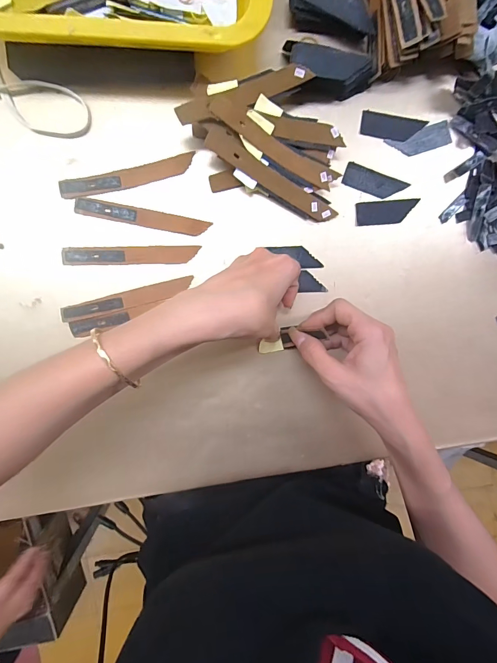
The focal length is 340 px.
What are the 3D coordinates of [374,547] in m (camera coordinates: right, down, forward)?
(0.080, 0.137, 0.217)

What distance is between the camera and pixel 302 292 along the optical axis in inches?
13.72

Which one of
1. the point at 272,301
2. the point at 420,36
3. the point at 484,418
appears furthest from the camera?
the point at 484,418

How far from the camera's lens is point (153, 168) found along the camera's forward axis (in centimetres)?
32.1

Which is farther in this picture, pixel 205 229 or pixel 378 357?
pixel 205 229

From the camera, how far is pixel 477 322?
1.206 feet

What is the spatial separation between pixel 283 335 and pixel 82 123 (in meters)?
0.269

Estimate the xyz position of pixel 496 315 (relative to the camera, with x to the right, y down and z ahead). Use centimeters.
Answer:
(26.6, -1.8, 36.6)

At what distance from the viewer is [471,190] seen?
13.59 inches

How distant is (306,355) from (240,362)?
0.072 metres

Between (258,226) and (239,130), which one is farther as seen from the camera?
(258,226)

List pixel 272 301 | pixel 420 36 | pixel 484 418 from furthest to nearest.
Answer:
pixel 484 418 → pixel 420 36 → pixel 272 301

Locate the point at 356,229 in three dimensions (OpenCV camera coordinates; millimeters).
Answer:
(110, -103, 345)

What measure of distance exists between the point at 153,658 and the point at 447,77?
0.499 meters

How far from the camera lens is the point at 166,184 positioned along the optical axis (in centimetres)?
32.4

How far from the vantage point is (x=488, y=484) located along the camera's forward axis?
1.188 meters

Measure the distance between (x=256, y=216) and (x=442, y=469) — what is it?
0.282 m

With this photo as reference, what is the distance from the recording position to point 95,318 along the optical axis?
12.77 inches

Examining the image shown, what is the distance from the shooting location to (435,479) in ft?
0.939

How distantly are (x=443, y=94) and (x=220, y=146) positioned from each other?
0.233 m

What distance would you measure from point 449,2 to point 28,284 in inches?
17.36

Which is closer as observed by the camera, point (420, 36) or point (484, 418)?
point (420, 36)

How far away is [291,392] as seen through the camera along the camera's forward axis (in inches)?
14.04
